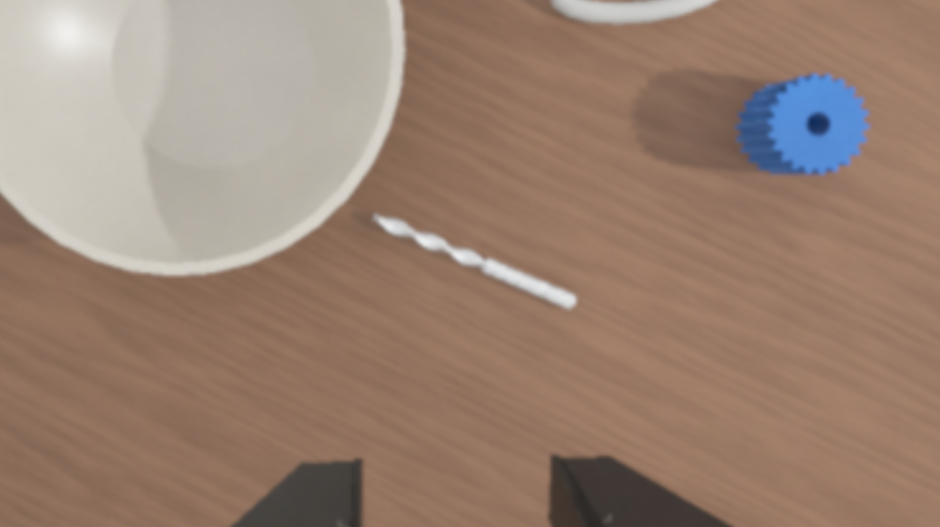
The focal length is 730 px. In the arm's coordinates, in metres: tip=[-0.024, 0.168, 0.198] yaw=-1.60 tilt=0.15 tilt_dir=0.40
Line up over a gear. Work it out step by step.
Gear: at (785, 131)
Spot straight below the gripper: (433, 300)
Gap right in the picture ≈ 0.097 m
Gap up in the picture ≈ 0.050 m
Picture right, in the arm's axes = (cos(yaw), sin(yaw)) = (cos(-1.60), sin(-1.60)) = (-0.029, -1.000)
Picture up, in the arm's axes = (-sin(yaw), cos(yaw)) = (1.000, -0.029)
Move = gap right · picture right + gap up · picture up = 0.097 · (-0.029, -1.000) + 0.050 · (1.000, -0.029) = (0.047, -0.098) m
New position = tip + move = (-0.024, 0.168) + (0.047, -0.098) = (0.023, 0.070) m
Length of the move = √(0.047² + (-0.098)²) = 0.109 m
Already lined up (within 0.02 m)? 0.109 ≥ 0.02, so no
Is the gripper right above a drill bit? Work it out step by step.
Drill bit: at (485, 266)
Spot straight below the gripper: (433, 300)
Gap right in the picture ≈ 0.016 m
Gap up in the picture ≈ 0.010 m
Picture right, in the arm's axes = (cos(yaw), sin(yaw)) = (cos(-1.60), sin(-1.60)) = (-0.029, -1.000)
Picture up, in the arm's axes = (-sin(yaw), cos(yaw)) = (1.000, -0.029)
Move = gap right · picture right + gap up · picture up = 0.016 · (-0.029, -1.000) + 0.010 · (1.000, -0.029) = (0.010, -0.016) m
New position = tip + move = (-0.024, 0.168) + (0.010, -0.016) = (-0.014, 0.152) m
Length of the move = √(0.010² + (-0.016)²) = 0.019 m
Lined up (within 0.02 m)? 0.019 < 0.02, so yes
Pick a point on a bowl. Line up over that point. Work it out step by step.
Bowl: at (174, 44)
Spot straight below the gripper: (433, 300)
Gap right in the picture ≈ -0.077 m
Gap up in the picture ≈ 0.077 m
Picture right, in the arm's axes = (cos(yaw), sin(yaw)) = (cos(-1.60), sin(-1.60)) = (-0.029, -1.000)
Picture up, in the arm's axes = (-sin(yaw), cos(yaw)) = (1.000, -0.029)
Move = gap right · picture right + gap up · picture up = -0.077 · (-0.029, -1.000) + 0.077 · (1.000, -0.029) = (0.079, 0.075) m
New position = tip + move = (-0.024, 0.168) + (0.079, 0.075) = (0.055, 0.243) m
Length of the move = √(0.079² + 0.075²) = 0.109 m
Already lined up (within 0.02 m)? 0.109 ≥ 0.02, so no
